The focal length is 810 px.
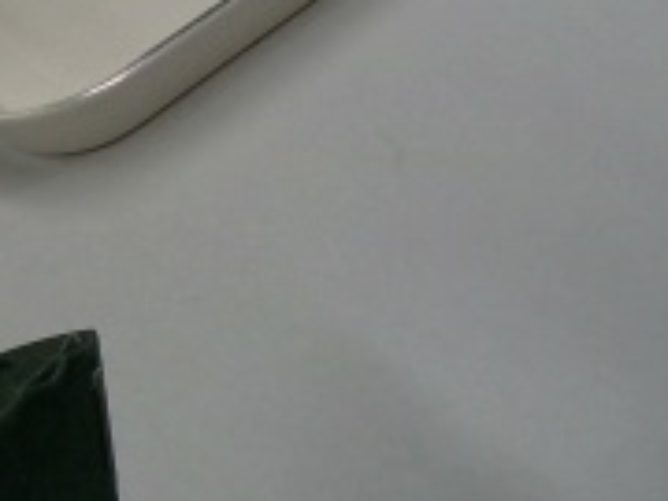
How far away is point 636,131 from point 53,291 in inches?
4.83

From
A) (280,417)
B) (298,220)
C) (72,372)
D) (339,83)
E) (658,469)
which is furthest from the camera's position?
(339,83)

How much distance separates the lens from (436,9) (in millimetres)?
200

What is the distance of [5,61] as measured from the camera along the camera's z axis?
0.718 feet

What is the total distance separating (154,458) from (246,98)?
0.294 ft

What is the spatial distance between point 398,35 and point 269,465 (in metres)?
0.111

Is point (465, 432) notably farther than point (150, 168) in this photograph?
No

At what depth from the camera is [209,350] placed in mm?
151

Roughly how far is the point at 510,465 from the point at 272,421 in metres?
0.041

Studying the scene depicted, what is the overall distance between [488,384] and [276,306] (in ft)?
0.143

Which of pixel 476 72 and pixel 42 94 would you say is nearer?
pixel 476 72

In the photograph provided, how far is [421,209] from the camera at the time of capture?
0.161 metres

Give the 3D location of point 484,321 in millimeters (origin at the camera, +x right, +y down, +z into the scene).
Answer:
(27, 13, 142)

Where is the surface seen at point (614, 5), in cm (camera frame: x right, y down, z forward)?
(6.6, -5.8, 18.8)

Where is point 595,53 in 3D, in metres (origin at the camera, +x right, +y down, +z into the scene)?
(0.059, -0.044, 0.179)

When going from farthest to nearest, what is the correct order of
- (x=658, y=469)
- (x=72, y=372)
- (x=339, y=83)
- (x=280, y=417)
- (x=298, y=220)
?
(x=339, y=83), (x=298, y=220), (x=280, y=417), (x=658, y=469), (x=72, y=372)

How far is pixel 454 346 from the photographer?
140 millimetres

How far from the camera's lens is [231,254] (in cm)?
16.5

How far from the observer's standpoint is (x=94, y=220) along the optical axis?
0.179m

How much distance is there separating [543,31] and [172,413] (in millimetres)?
119

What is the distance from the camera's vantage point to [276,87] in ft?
0.637

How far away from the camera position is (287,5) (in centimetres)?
20.3

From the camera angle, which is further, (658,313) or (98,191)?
(98,191)
